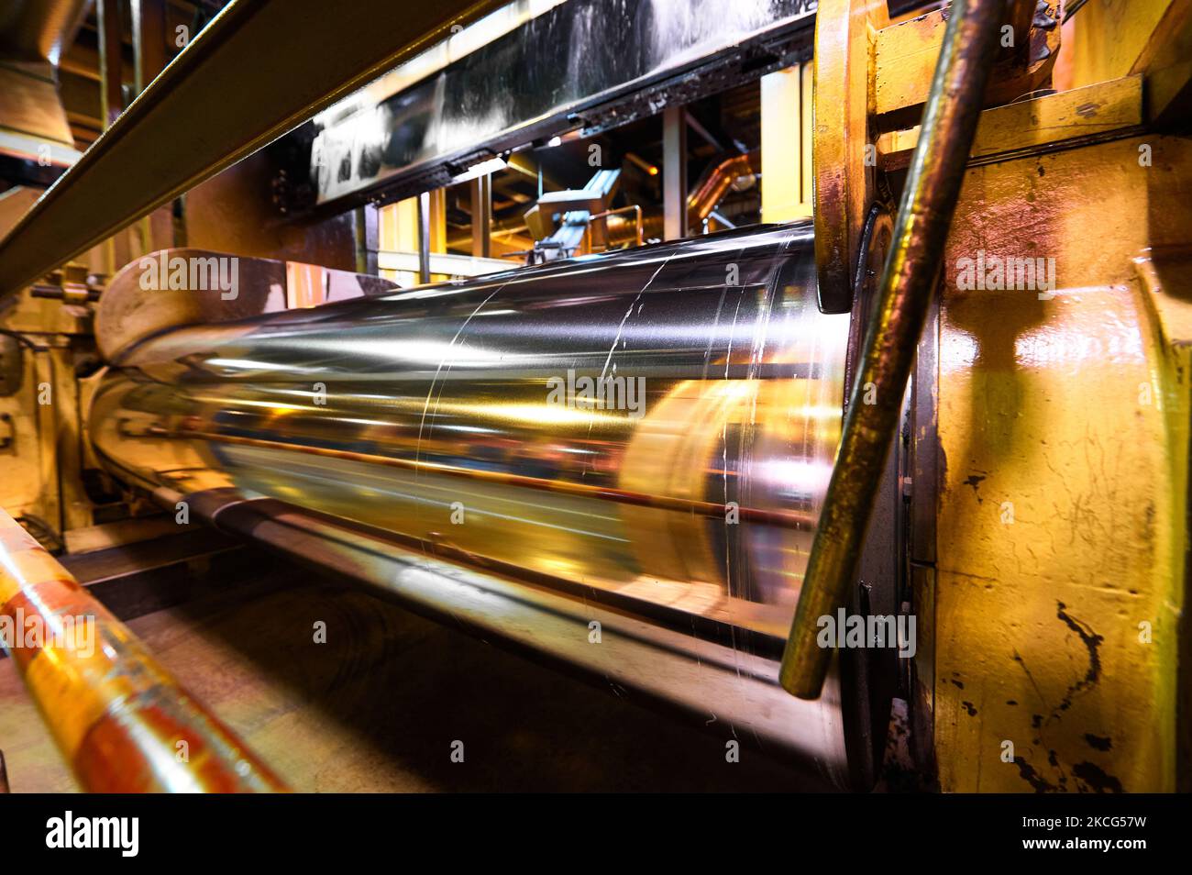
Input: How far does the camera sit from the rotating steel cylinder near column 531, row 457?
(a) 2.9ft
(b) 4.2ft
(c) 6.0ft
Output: (b)
